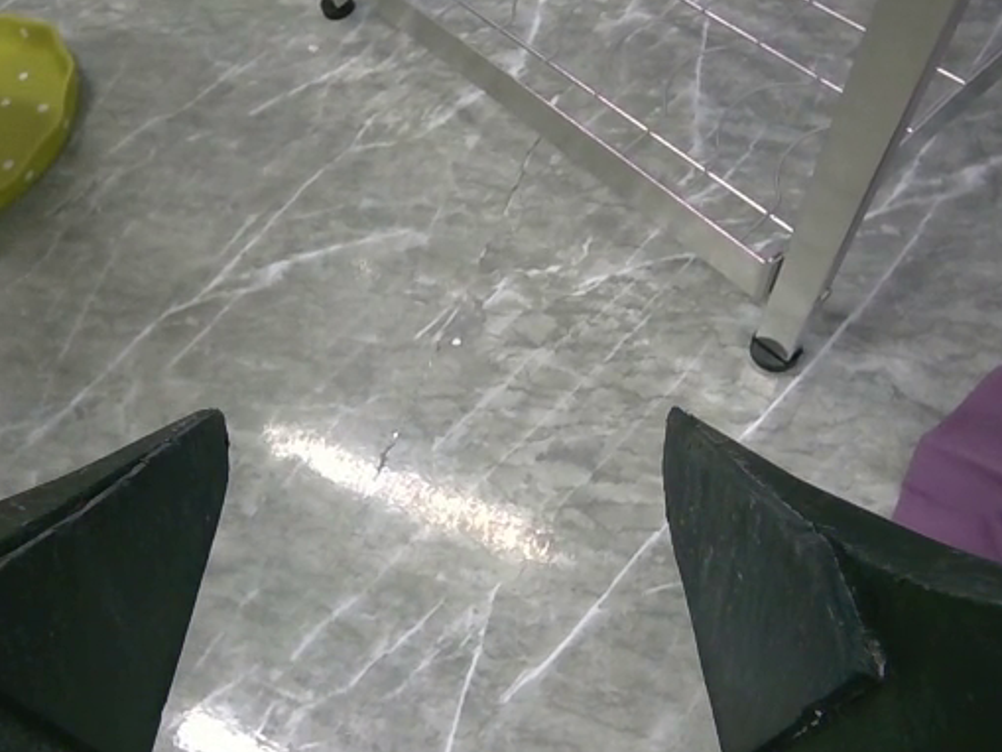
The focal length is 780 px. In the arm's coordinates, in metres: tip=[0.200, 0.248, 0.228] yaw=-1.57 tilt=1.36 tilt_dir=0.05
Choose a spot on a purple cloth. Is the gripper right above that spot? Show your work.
Purple cloth: at (993, 487)
Spot straight below the gripper: (559, 608)
Offset right in the image: about 0.184 m
Offset up in the image: about 0.041 m
Image right, in the arm's axes = (cos(yaw), sin(yaw)) = (cos(-1.57), sin(-1.57)) = (0.001, -1.000)
Image up, in the arm's axes = (-sin(yaw), cos(yaw)) = (1.000, 0.001)
Move = offset right * image right + offset up * image up = 0.184 * (0.001, -1.000) + 0.041 * (1.000, 0.001) = (0.041, -0.184) m
Target = tip + move = (0.200, 0.248) + (0.041, -0.184) = (0.241, 0.064) m
Distance to move = sqrt(0.041^2 + (-0.184)^2) = 0.189 m
Lined up (within 0.02 m)? 0.189 >= 0.02, so no
